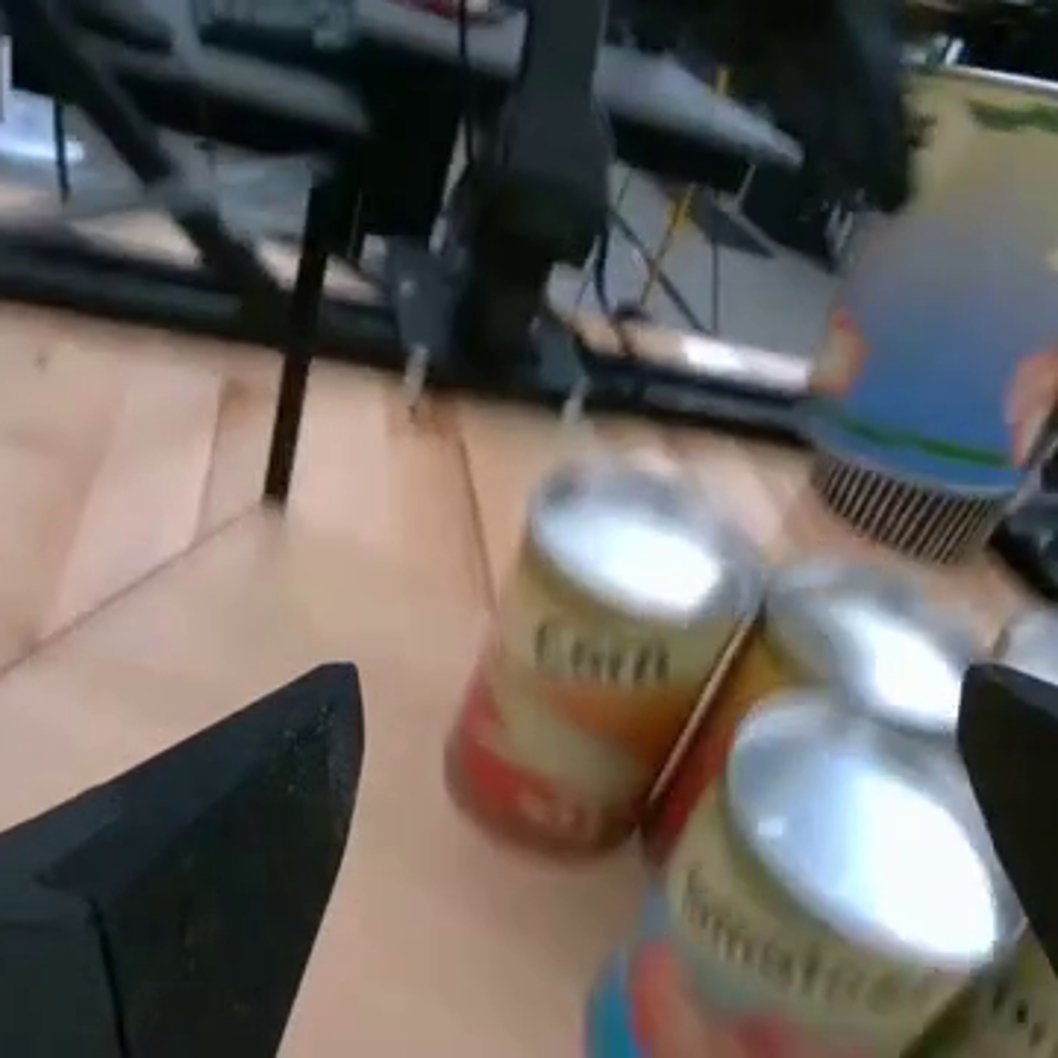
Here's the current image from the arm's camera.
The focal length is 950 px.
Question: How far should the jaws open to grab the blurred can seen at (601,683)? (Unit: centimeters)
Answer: I'd put it at 6.0 cm.

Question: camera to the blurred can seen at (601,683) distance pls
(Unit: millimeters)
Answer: Roughly 245 mm.

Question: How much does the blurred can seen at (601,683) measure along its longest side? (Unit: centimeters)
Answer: I make the blurred can seen at (601,683) about 11.0 cm.

